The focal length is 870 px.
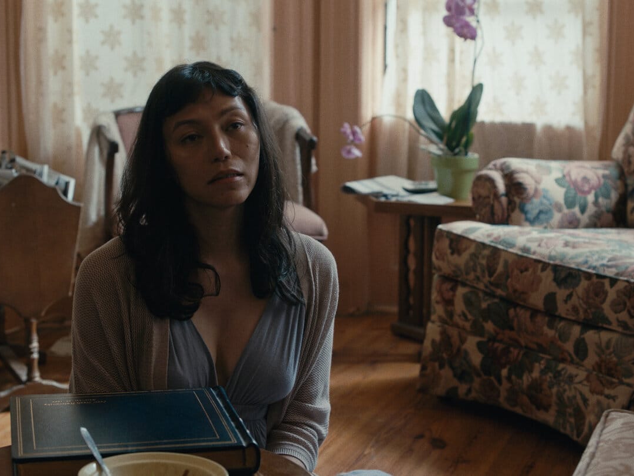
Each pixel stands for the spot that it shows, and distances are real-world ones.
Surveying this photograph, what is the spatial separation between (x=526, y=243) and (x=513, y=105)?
4.24ft

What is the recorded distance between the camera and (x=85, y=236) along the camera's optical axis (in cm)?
317

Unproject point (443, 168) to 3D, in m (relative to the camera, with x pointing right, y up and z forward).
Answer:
(0.46, 0.26, 3.19)

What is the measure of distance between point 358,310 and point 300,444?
2679 millimetres

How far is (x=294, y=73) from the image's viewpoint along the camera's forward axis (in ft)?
12.5

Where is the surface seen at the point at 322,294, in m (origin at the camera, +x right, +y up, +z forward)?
(0.01, -0.09, 1.31)

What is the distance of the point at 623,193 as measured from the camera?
3.02 m

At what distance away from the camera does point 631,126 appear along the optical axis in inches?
119

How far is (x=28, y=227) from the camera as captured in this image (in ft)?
8.71

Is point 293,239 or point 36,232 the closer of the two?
point 293,239

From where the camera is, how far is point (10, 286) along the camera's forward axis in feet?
8.73

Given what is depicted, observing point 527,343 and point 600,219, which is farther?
point 600,219

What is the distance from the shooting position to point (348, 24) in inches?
147

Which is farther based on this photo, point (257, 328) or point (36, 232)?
point (36, 232)

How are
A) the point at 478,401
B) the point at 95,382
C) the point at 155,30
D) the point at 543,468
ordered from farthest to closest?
1. the point at 155,30
2. the point at 478,401
3. the point at 543,468
4. the point at 95,382

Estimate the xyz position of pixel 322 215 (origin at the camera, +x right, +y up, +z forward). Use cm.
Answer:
(3, 10, 390)

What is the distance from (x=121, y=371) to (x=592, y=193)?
2.14 metres

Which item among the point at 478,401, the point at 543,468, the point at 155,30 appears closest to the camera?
the point at 543,468

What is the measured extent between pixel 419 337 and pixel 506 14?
137 centimetres

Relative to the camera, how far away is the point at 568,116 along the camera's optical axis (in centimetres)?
350

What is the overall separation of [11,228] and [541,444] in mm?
1676

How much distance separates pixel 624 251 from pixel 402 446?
80cm

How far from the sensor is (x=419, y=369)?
306 centimetres
